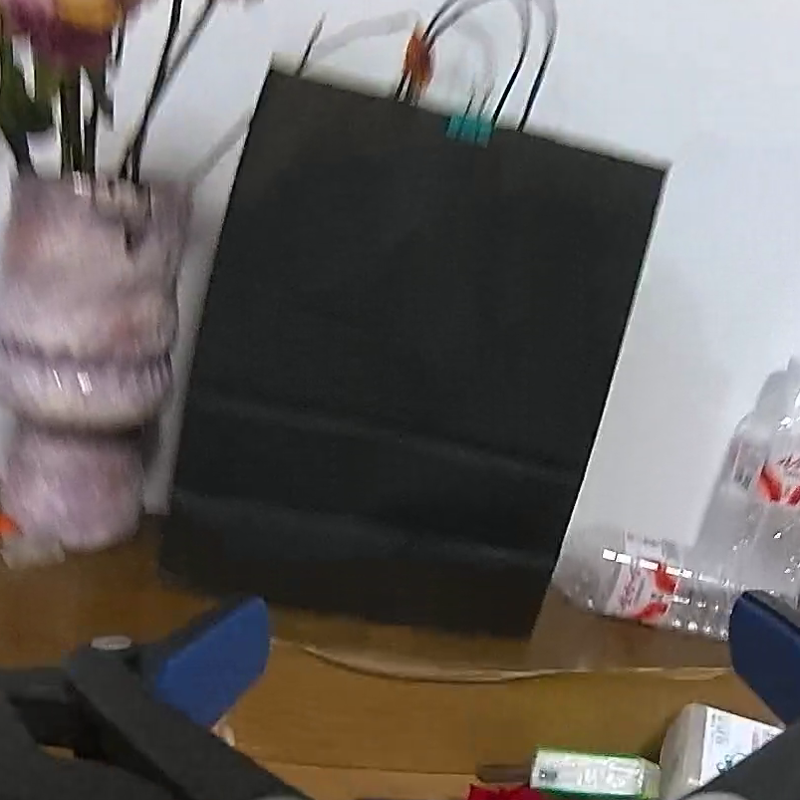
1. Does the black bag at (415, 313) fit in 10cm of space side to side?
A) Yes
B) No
B) No
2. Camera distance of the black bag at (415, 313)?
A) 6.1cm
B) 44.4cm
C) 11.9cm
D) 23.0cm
B) 44.4cm
